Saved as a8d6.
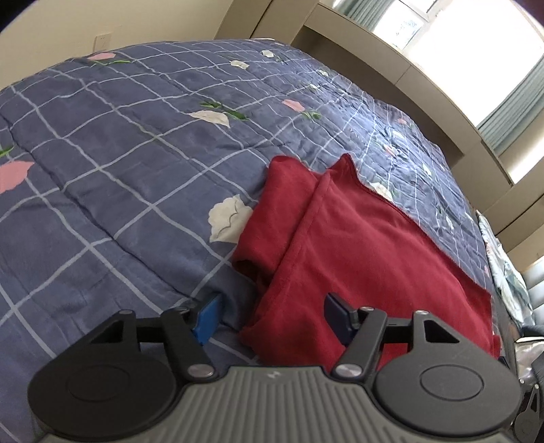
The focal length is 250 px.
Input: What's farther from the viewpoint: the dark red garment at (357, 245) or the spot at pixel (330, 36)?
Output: spot at pixel (330, 36)
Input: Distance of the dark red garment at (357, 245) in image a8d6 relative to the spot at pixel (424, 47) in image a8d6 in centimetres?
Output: 218.3
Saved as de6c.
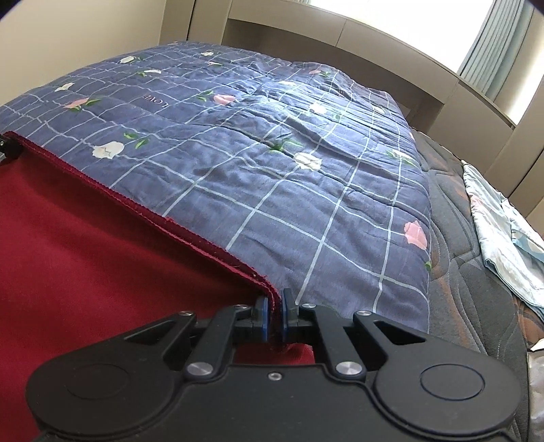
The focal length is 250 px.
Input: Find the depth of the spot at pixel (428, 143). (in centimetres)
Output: 76.1
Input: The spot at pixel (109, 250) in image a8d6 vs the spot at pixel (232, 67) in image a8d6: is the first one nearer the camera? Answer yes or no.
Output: yes
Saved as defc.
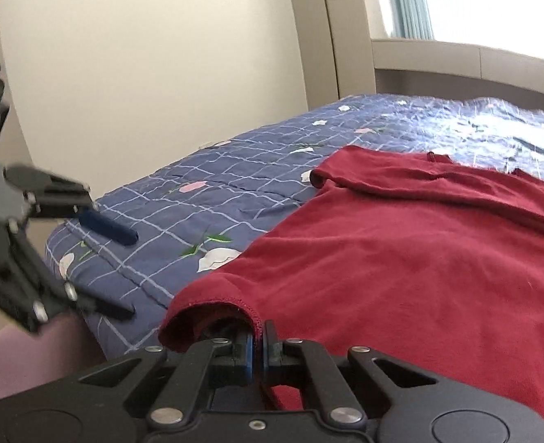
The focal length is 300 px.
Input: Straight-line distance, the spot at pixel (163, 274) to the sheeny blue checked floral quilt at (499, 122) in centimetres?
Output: 105.2
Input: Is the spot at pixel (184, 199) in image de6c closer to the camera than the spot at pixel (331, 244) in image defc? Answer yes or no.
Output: yes
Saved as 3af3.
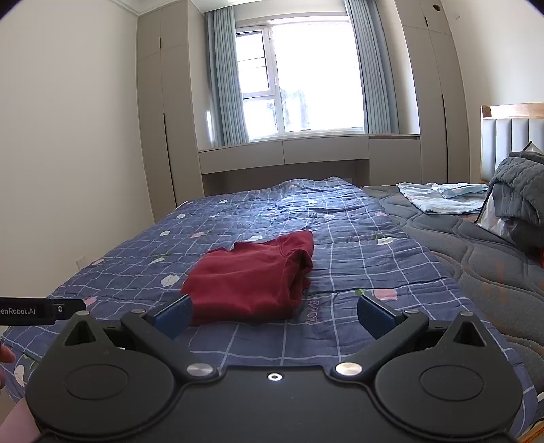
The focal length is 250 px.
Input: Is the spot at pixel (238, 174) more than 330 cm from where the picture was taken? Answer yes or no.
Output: no
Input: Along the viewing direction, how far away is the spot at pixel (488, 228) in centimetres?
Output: 61.3
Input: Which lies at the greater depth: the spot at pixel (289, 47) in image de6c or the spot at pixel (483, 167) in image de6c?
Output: spot at pixel (289, 47) in image de6c
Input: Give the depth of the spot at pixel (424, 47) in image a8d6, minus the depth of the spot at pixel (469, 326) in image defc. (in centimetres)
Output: 114.8
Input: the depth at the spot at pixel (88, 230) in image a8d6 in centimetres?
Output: 13.9
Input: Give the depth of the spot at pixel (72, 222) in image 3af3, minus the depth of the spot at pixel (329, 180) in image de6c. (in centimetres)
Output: 89.2
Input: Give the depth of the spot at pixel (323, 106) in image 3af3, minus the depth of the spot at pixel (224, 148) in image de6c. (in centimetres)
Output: 196.3
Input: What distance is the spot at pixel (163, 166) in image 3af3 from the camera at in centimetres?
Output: 202.0
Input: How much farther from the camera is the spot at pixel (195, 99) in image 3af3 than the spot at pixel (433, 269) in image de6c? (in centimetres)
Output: 157.1
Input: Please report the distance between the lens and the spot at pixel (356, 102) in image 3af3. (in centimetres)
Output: 220.5
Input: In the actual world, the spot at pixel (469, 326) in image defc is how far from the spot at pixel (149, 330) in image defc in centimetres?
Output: 25.5
